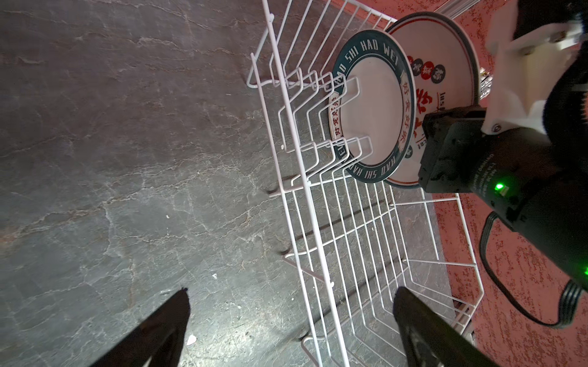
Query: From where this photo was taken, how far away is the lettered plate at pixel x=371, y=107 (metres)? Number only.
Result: 0.28
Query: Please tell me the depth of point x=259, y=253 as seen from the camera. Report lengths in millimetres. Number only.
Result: 266
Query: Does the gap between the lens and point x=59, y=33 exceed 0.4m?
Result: no
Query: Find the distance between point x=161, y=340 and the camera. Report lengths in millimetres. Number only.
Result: 75
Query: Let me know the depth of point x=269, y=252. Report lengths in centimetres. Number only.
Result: 27
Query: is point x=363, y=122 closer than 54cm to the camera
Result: yes
